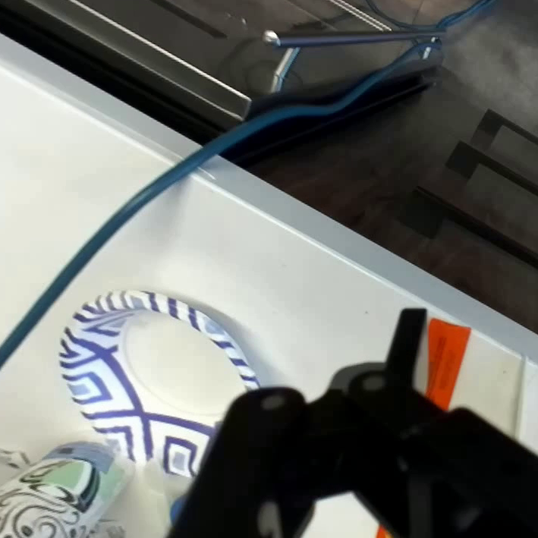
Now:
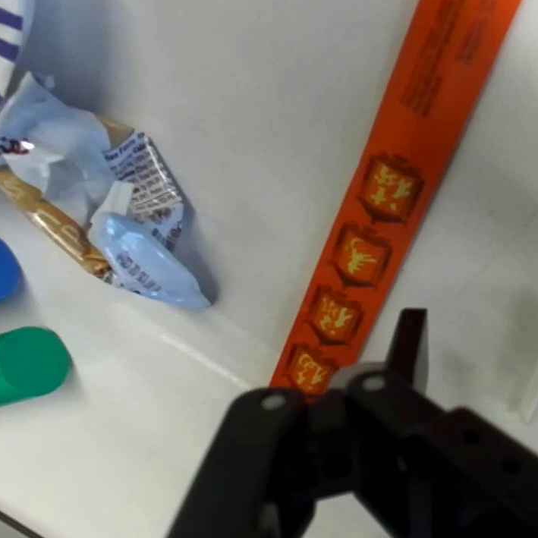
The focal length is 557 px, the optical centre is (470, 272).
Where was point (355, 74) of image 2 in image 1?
hidden
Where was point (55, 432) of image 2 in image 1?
out of view
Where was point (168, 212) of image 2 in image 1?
hidden
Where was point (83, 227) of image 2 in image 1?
hidden
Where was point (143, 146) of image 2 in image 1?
hidden
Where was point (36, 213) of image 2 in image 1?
hidden
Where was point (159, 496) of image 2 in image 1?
out of view
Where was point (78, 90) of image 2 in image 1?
hidden
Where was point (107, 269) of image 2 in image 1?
hidden
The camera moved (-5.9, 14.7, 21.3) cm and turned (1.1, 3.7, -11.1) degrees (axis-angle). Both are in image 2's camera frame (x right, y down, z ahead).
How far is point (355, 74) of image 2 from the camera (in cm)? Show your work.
In image 1: hidden, so can't triangulate
Depth: about 18.2 cm
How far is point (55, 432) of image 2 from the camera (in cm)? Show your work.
In image 1: out of view, so can't triangulate
Depth: about 25.9 cm
